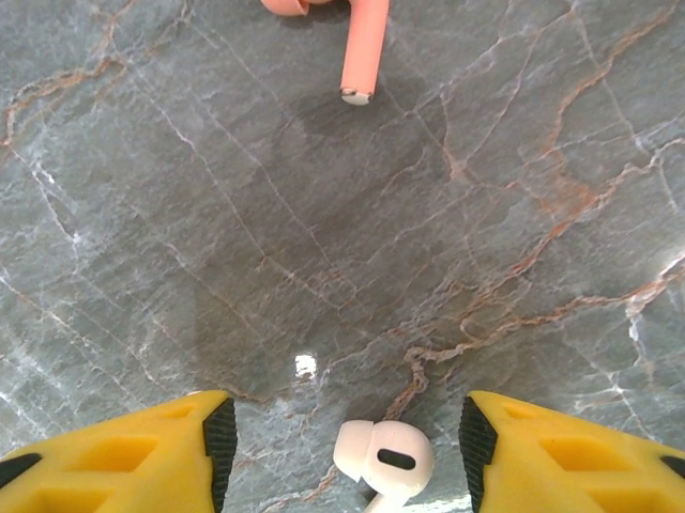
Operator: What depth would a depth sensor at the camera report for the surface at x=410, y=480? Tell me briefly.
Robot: The scene depth at the surface at x=410, y=480 is 8.8 cm.
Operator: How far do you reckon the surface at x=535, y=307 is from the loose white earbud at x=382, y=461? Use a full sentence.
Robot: Between the surface at x=535, y=307 and the loose white earbud at x=382, y=461, the distance is 4.7 cm.
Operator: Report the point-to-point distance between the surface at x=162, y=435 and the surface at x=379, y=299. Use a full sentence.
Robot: The distance separating the surface at x=162, y=435 and the surface at x=379, y=299 is roughly 4.8 cm.
